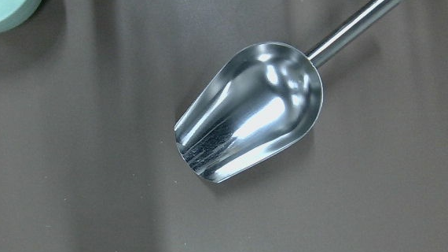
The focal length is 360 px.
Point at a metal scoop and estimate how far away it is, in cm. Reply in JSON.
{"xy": [258, 106], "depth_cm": 34.9}
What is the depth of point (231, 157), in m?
0.350
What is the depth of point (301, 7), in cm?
37.3
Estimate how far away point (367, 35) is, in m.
0.370
